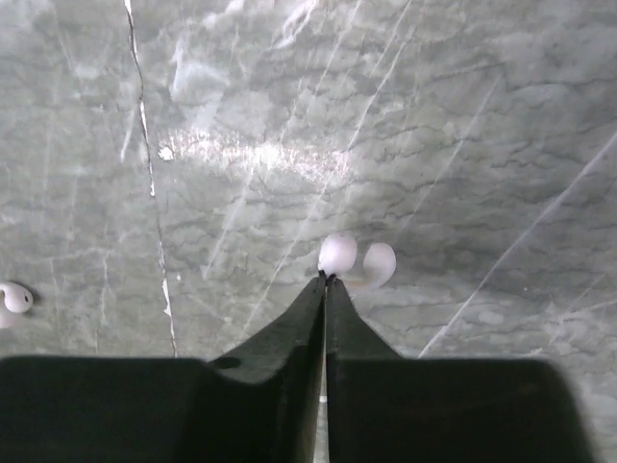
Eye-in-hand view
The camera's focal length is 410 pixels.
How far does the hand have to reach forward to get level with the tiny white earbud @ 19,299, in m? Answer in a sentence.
Moving straight along its axis, the tool tip reaches the level of the tiny white earbud @ 19,299 after 0.031 meters.
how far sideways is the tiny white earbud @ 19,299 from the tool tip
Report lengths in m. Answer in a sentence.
Centering the tool tip on the tiny white earbud @ 19,299 calls for a sideways translation of 0.169 meters to the left.
